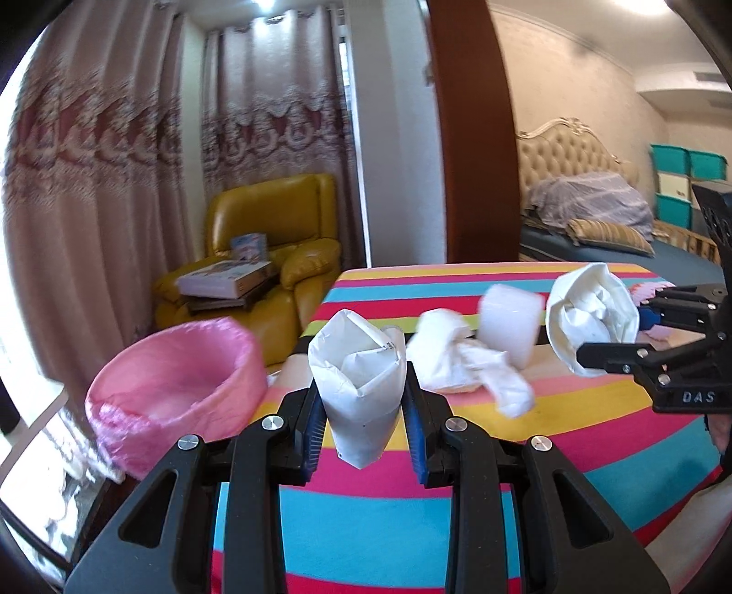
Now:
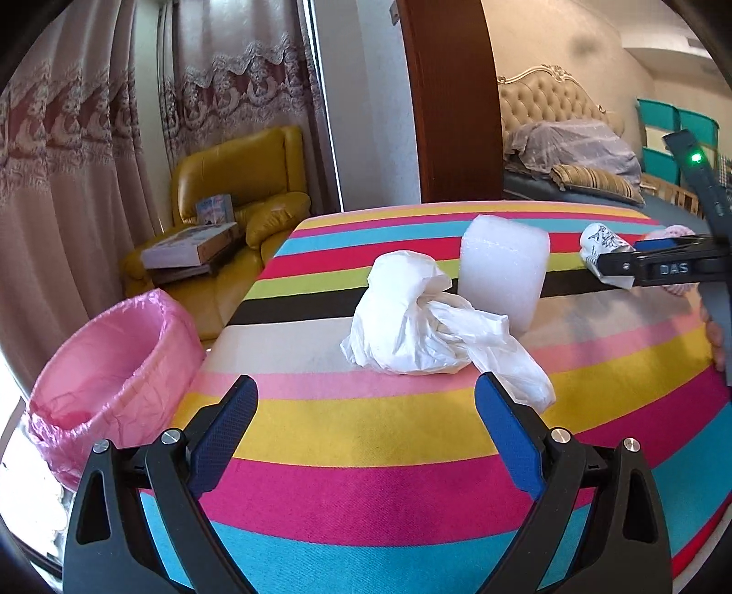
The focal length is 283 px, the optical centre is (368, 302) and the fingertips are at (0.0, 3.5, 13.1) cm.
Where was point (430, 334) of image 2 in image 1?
[457, 364]
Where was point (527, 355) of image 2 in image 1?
[517, 377]
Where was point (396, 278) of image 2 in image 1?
[437, 329]
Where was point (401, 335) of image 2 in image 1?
[439, 364]
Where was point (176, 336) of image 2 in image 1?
[255, 359]
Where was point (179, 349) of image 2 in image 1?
[256, 368]
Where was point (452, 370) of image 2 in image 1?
[470, 388]
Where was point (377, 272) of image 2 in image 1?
[424, 324]
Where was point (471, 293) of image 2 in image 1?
[485, 340]
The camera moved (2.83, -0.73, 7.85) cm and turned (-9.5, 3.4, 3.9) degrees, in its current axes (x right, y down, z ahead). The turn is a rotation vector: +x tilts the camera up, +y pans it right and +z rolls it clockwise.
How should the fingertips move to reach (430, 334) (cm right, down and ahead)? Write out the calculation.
In image 1: (457, 364)
Lens distortion: too large to triangulate
Depth ≈ 13.3 cm
Right of the camera = (x - centre x) × depth / focal length = (430 - 368) × 13.3 / 283 = 2.9 cm
Down from the camera = (y - centre y) × depth / focal length = (334 - 302) × 13.3 / 283 = 1.5 cm
From the fingertips = (right, down, depth) - fingertips = (2.9, 1.5, 13.3) - (0.0, 3.5, 13.1) = (2.9, -2.0, 0.2) cm
Between the fingers? no
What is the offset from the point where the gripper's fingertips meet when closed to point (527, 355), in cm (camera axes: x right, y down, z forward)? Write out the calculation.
In image 1: (517, 377)
Lens distortion: too large to triangulate
Depth ≈ 11.9 cm
Right of the camera ≈ 7.7 cm
Down from the camera ≈ 2.6 cm
From the fingertips = (right, down, depth) - fingertips = (7.7, 2.6, 11.9) - (0.0, 3.5, 13.1) = (7.7, -0.9, -1.2) cm
Between the fingers? no
